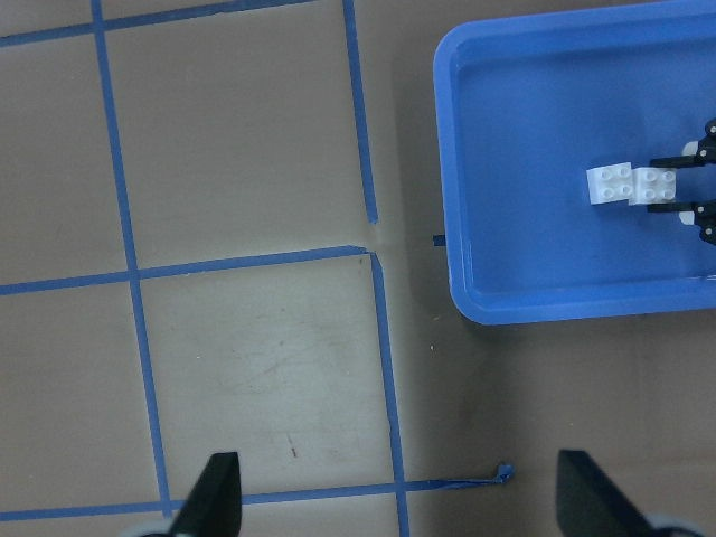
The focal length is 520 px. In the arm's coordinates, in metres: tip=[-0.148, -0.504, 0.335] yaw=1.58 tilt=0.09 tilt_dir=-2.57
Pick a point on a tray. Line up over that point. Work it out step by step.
Tray: pixel (545, 97)
Going straight down, the gripper lands at: (394, 316)
Gap right in the picture ≈ 0.143 m
Gap up in the picture ≈ 0.201 m
Picture right, in the arm's axes = (cos(yaw), sin(yaw)) = (cos(1.58), sin(1.58)) = (-0.009, 1.000)
Picture up, in the arm's axes = (-sin(yaw), cos(yaw)) = (-1.000, -0.009)
Move = gap right × picture right + gap up × picture up = 0.143 × (-0.009, 1.000) + 0.201 × (-1.000, -0.009) = (-0.202, 0.141) m
Target = tip + move = (-0.148, -0.504) + (-0.202, 0.141) = (-0.350, -0.363) m
Distance to move = √((-0.202)² + 0.141²) = 0.246 m
Lined up already (within 0.02 m)? 0.246 ≥ 0.02, so no
